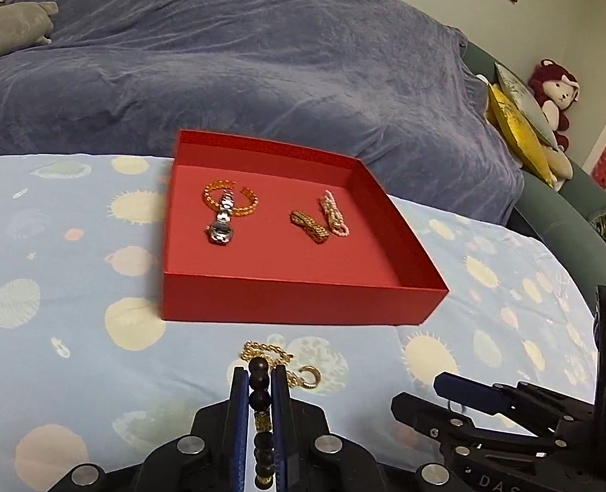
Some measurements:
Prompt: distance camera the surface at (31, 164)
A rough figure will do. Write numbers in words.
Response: three hundred seventeen millimetres

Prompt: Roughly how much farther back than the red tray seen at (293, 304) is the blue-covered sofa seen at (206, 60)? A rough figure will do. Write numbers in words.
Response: six hundred twenty-four millimetres

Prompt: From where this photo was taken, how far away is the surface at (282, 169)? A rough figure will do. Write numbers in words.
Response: four hundred forty millimetres

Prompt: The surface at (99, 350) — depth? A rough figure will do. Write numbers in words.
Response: one hundred ninety-two millimetres

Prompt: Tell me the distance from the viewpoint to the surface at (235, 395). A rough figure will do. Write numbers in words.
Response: ninety-six millimetres

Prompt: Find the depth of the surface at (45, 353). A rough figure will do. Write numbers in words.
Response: one hundred seventy-three millimetres

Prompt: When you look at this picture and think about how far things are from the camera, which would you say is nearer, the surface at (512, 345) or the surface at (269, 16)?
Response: the surface at (512, 345)

